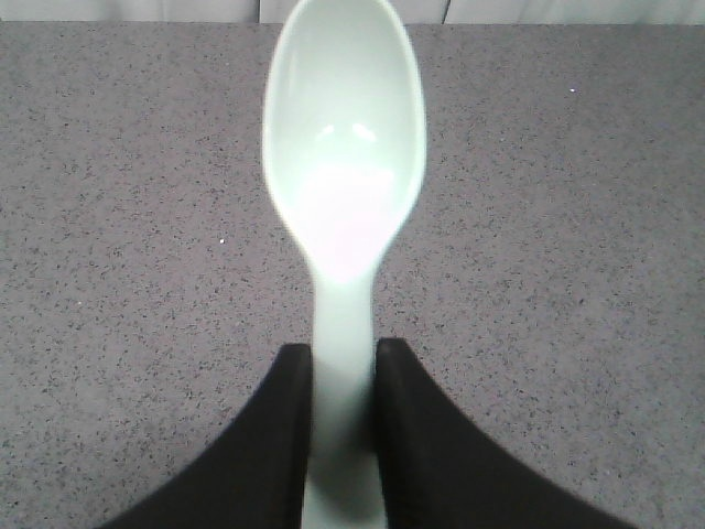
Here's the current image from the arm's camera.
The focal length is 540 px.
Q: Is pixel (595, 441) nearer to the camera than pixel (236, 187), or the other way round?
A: pixel (595, 441)
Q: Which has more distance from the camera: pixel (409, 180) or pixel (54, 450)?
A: pixel (54, 450)
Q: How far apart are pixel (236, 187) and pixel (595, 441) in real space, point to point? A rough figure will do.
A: 35 centimeters
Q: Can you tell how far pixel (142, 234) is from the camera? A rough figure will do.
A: 45 centimeters
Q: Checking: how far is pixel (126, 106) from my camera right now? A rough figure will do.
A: 53 centimeters
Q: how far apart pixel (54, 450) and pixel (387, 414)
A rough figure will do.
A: 33 centimeters
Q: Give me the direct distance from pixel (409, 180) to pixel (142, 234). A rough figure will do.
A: 36 centimeters
